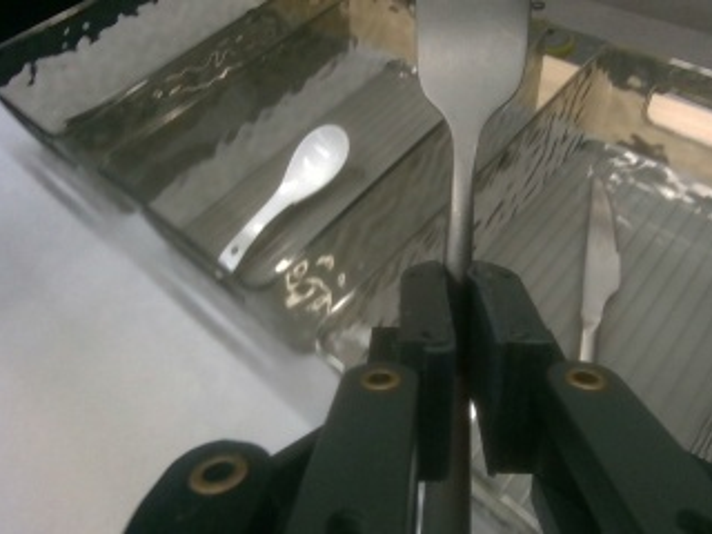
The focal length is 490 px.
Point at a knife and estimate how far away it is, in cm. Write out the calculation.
Pixel: (597, 268)
Edge pixels: (583, 269), (619, 271)
Apparent size = sqrt((619 - 583)^2 + (271 - 269)^2) = 36 px
Physical size ≈ 2.1 cm
Distance from the camera = focal length * physical size / apparent size = 490 * 2.1 / 36 = 28.6 cm
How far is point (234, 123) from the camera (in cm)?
34.4
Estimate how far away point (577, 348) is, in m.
0.269
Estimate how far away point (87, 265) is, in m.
0.340
